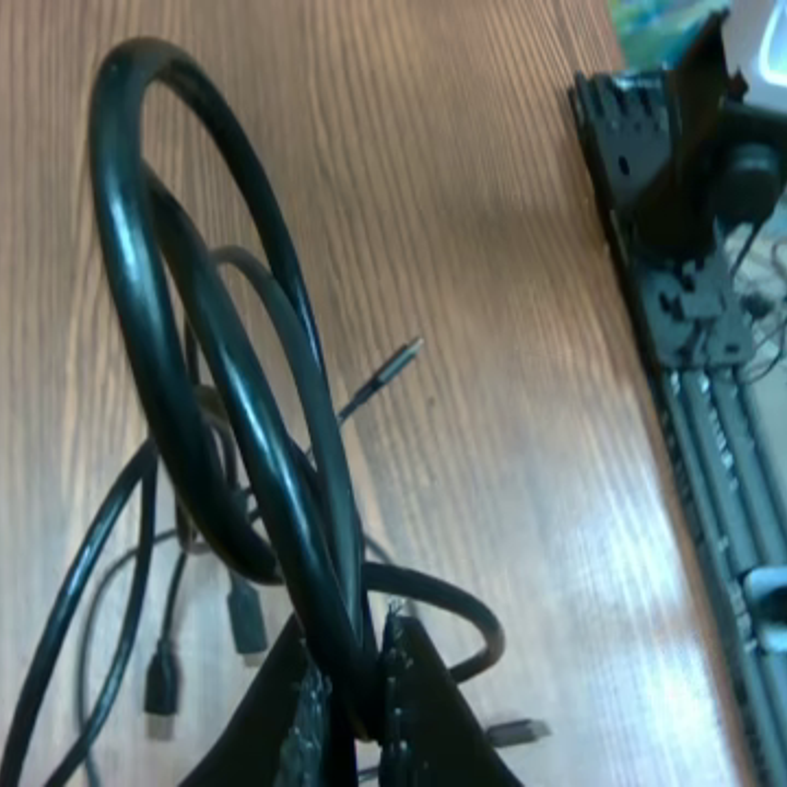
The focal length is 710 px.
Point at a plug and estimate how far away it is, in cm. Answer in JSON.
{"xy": [160, 678], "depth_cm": 36.7}
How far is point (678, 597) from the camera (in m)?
0.419
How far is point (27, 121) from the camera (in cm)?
48.5
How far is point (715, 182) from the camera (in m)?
0.369
